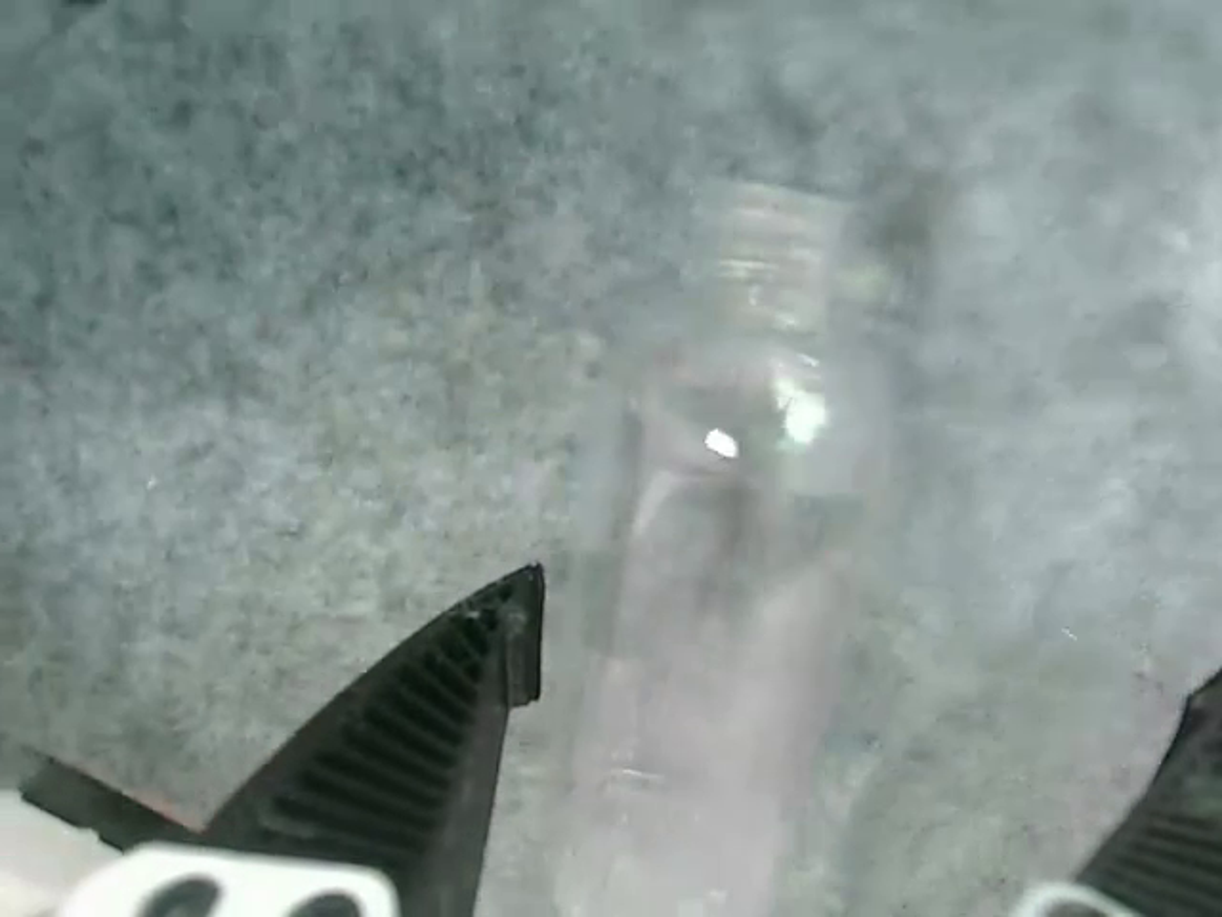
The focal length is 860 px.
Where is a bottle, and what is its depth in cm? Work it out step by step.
Location: (739, 457)
Edge pixels: (587, 533), (852, 593)
Size in the image = sqrt((852 - 587)^2 + (593 - 533)^2) = 272 px
Physical size ≈ 4.9 cm
Distance = focal length * physical size / size in the image = 860 * 4.9 / 272 = 15.5 cm
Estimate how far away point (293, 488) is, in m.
0.141
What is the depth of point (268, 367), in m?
0.133
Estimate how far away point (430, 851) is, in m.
0.084
